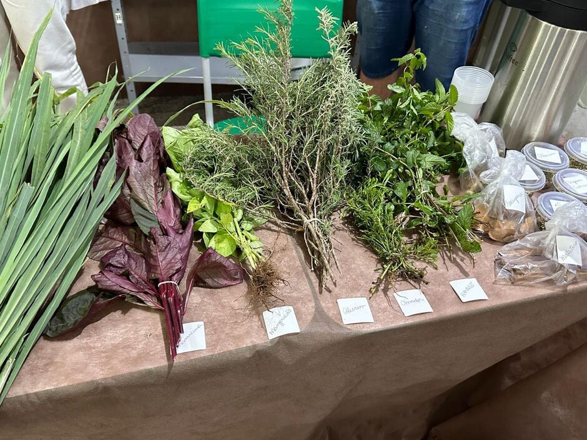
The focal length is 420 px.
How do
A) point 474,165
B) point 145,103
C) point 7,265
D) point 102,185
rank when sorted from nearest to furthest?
1. point 7,265
2. point 102,185
3. point 474,165
4. point 145,103

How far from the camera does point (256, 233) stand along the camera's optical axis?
980 millimetres

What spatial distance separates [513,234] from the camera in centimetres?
100

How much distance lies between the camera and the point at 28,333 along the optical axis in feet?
2.40

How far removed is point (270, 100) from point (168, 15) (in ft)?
5.33

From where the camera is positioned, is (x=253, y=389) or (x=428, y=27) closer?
(x=253, y=389)

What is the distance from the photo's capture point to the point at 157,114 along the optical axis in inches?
90.7

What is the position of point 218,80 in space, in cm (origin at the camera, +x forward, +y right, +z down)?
(181, -32, -59)

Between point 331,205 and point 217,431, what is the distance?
588 mm

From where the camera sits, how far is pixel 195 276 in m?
0.85

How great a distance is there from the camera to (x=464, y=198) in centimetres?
96

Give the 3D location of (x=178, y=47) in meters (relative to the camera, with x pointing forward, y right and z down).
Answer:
(2.22, -0.60, -0.91)

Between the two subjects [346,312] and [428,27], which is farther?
[428,27]

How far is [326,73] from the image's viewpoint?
0.90 metres

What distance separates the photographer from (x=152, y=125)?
96 cm

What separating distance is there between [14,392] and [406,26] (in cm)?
149

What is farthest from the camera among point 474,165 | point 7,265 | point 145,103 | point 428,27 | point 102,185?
point 145,103

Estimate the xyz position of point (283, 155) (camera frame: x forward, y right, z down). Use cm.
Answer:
(88, -2, -13)

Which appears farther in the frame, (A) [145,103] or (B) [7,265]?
(A) [145,103]

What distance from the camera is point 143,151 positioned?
36.1 inches

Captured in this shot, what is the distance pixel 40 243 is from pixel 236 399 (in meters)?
0.49

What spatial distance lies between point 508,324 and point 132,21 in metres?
2.16

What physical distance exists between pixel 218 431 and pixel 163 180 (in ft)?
1.94
